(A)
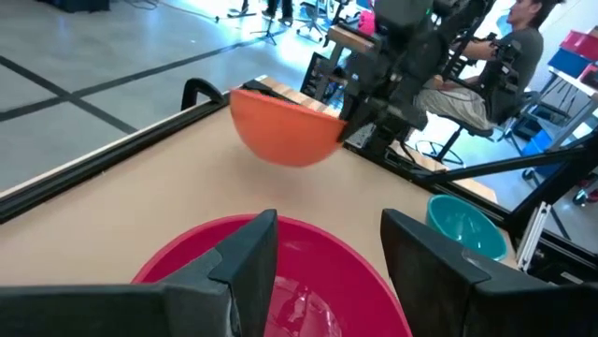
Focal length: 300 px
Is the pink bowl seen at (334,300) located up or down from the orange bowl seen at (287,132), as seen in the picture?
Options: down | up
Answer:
down
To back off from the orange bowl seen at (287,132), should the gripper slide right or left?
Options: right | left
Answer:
right
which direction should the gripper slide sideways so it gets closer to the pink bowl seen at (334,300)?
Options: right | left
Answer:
right
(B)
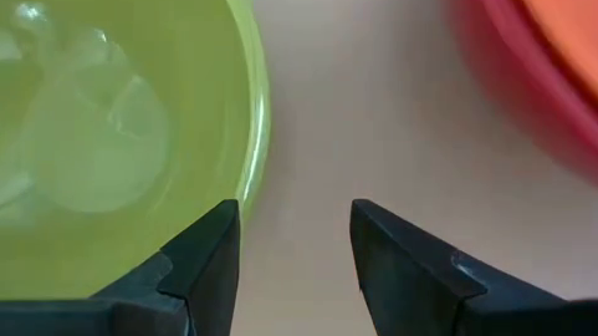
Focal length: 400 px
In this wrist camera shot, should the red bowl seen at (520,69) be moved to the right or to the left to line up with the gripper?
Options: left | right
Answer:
left
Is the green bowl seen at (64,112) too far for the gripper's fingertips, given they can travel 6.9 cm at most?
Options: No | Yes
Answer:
Yes
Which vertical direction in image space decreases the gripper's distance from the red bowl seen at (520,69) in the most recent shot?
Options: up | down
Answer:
up
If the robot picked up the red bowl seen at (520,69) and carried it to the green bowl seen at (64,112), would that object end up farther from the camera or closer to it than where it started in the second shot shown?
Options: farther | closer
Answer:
farther
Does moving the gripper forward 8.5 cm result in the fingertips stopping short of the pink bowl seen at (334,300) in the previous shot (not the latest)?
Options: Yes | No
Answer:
Yes
